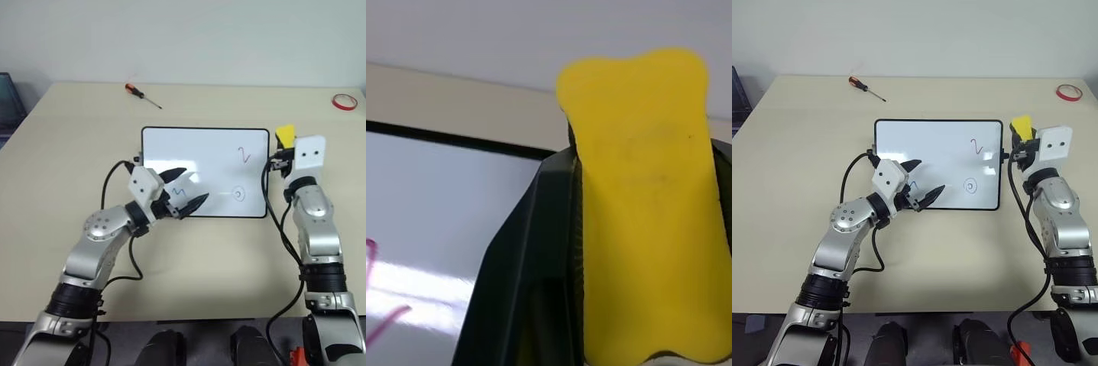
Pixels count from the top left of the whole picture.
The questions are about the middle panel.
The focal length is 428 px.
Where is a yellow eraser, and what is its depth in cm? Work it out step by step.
Location: (649, 207)
Opposite edges: (633, 57), (665, 352)
Apparent size = √((665 - 633)² + (352 - 57)²) = 297 px
Physical size ≈ 6.5 cm
Distance = focal length · physical size / apparent size = 428 · 6.5 / 297 = 9.4 cm
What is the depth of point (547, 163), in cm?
9.1
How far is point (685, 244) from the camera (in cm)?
8.3
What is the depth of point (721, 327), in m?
0.076
